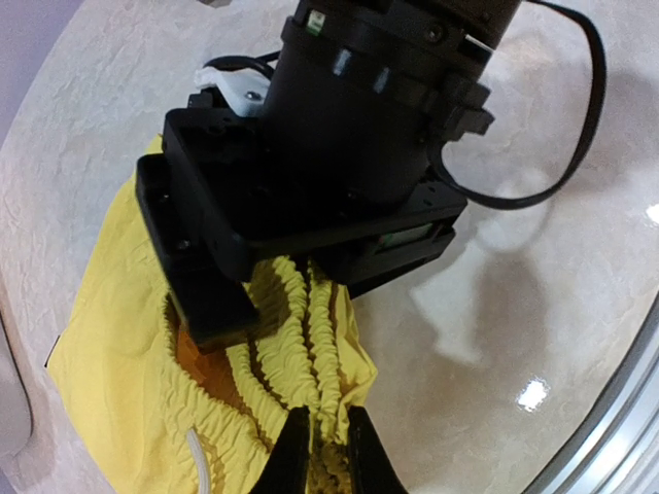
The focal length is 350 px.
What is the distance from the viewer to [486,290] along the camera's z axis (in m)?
0.189

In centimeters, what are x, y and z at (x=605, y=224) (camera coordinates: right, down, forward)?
(17.5, -1.1, 17.2)

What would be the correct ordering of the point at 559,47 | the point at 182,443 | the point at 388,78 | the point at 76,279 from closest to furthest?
1. the point at 388,78
2. the point at 182,443
3. the point at 559,47
4. the point at 76,279

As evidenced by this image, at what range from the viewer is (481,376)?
0.185 m

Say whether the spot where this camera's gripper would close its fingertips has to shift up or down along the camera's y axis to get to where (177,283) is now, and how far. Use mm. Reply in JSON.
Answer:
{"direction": "up", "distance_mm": 41}

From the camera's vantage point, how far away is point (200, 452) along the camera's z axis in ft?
0.476

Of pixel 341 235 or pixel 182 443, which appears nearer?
pixel 341 235

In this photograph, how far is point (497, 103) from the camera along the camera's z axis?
19.6cm

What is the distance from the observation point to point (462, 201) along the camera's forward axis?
0.133 metres

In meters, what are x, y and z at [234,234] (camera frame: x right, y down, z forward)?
(-0.020, -0.002, 0.075)

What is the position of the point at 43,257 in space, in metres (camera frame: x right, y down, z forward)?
(-0.303, 0.017, 0.291)

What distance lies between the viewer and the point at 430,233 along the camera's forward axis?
0.432ft

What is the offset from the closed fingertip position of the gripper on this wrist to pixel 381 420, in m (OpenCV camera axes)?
(0.033, 0.058, 0.104)

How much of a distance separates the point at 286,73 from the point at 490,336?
17.7 cm

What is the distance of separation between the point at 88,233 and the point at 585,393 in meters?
0.410

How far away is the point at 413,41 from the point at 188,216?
0.074 metres

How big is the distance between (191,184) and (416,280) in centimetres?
14.9

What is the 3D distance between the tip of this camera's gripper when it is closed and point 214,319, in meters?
0.044

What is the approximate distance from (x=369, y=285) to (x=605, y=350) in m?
0.162

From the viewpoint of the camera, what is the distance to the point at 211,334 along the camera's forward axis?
0.284 ft

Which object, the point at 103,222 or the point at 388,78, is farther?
the point at 103,222

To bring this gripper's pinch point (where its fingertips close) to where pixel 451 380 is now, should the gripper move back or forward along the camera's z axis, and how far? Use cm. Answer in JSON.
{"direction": "forward", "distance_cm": 9.6}

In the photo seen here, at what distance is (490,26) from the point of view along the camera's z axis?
71mm

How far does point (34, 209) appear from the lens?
0.304 m

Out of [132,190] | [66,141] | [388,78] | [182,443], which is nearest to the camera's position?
[388,78]

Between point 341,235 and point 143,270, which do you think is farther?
point 143,270

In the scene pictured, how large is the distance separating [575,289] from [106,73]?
44.9 centimetres
